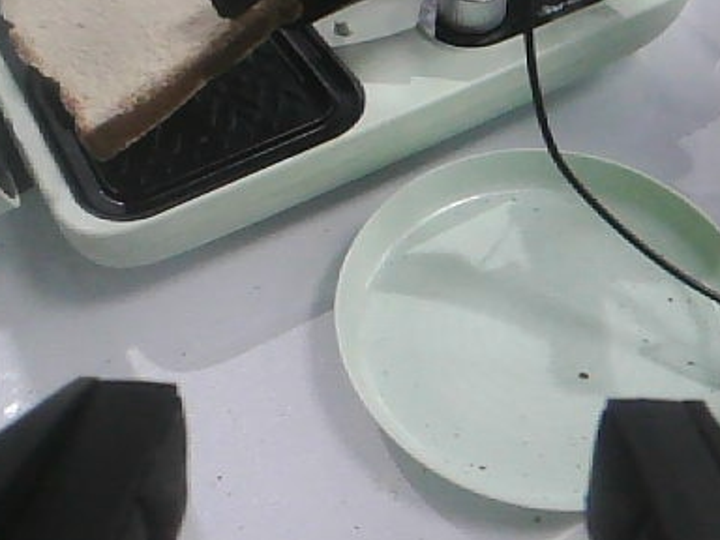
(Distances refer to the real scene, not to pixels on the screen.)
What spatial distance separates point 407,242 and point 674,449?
13.43 inches

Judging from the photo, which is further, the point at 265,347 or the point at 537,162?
the point at 537,162

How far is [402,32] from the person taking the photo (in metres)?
0.45

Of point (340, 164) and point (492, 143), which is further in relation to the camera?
point (492, 143)

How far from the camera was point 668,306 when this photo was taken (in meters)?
0.41

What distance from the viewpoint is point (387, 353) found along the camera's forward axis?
0.41m

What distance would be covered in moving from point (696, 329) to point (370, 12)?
0.22 meters

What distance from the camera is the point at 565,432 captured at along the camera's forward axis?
14.95 inches

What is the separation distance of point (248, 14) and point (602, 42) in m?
0.19

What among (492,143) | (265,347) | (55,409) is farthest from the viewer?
(492,143)

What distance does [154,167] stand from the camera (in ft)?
1.33

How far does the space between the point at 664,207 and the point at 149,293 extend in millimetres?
246

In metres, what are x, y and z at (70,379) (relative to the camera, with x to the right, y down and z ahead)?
(-0.127, 0.048, 0.412)

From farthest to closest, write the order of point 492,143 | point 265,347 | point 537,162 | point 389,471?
point 492,143
point 537,162
point 265,347
point 389,471

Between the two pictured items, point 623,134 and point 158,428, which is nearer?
point 158,428

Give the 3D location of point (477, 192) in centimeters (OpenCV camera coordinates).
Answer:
(5.8, -3.9, 45.2)

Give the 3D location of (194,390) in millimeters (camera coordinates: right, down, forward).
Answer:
(-72, 52, 405)

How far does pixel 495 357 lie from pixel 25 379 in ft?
0.68

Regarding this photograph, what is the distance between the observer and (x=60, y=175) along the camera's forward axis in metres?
0.40

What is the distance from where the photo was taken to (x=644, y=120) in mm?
487

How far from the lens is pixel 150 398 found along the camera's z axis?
11.0 cm

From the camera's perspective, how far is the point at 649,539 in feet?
0.30

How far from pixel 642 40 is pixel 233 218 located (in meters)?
0.23
